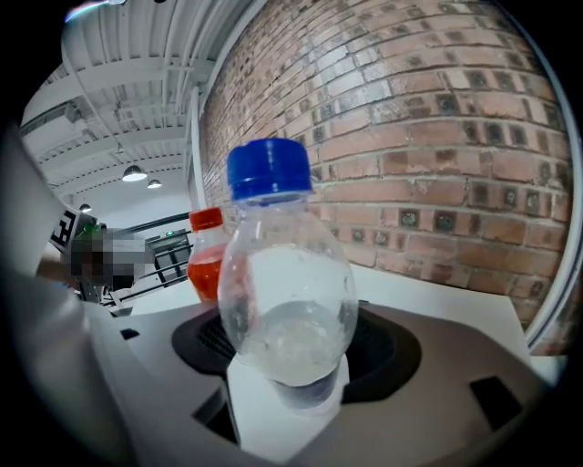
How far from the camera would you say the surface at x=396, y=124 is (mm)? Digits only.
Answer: 213
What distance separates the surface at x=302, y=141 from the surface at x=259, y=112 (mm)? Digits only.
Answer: 353
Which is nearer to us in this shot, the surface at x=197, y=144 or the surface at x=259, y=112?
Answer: surface at x=259, y=112
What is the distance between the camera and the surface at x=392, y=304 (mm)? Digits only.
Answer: 224
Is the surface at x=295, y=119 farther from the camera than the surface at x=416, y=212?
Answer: Yes.
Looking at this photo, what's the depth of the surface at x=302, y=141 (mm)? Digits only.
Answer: 413
